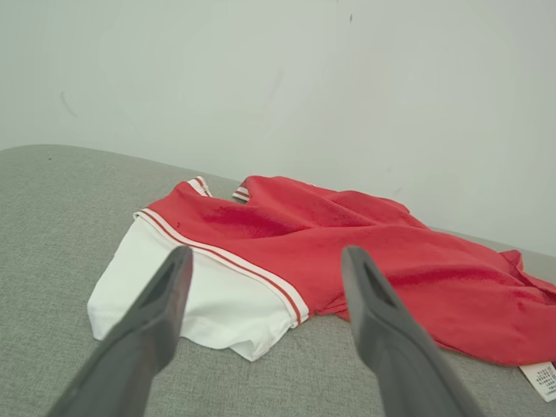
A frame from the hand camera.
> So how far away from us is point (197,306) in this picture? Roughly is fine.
24 cm
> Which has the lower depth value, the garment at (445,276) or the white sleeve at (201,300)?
the white sleeve
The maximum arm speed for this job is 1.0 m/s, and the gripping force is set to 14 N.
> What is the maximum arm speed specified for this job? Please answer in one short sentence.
The maximum arm speed is 1.0 m/s.
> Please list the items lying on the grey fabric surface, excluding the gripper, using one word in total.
Garment
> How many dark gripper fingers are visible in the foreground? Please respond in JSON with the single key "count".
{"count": 2}
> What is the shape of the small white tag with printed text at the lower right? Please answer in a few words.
Roughly rectangular
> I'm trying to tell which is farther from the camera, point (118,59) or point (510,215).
point (510,215)
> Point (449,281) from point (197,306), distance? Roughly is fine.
21 cm
